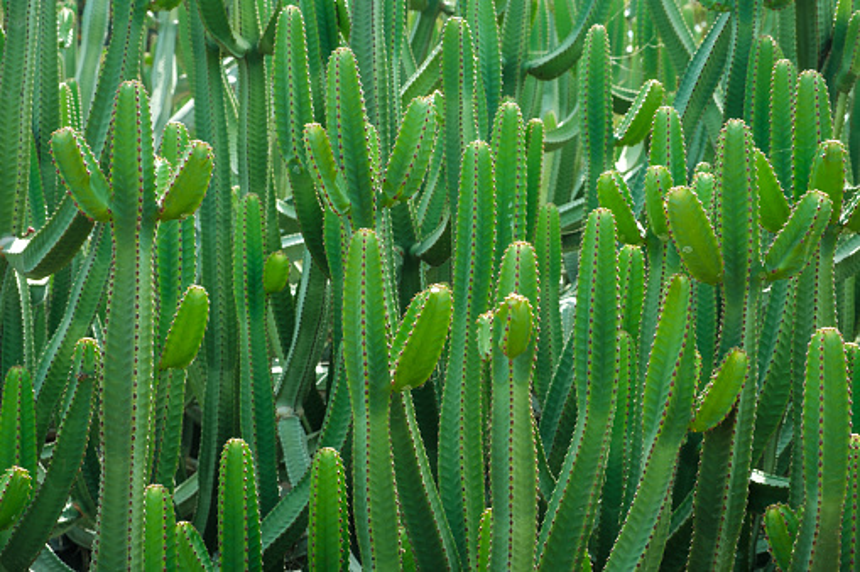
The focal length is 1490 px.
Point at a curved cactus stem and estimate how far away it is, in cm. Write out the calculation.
Pixel: (254, 350)
Edges: (247, 198), (264, 515)
Size in pixels = √((264 - 247)² + (515 - 198)²) = 317 px
Real size ≈ 55.0 cm
Distance from the camera = focal length · real size / size in pixels = 1490 · 55.0 / 317 = 258.5 cm
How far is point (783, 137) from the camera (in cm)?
240.8
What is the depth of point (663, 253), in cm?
239.3
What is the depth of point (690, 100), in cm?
285.8
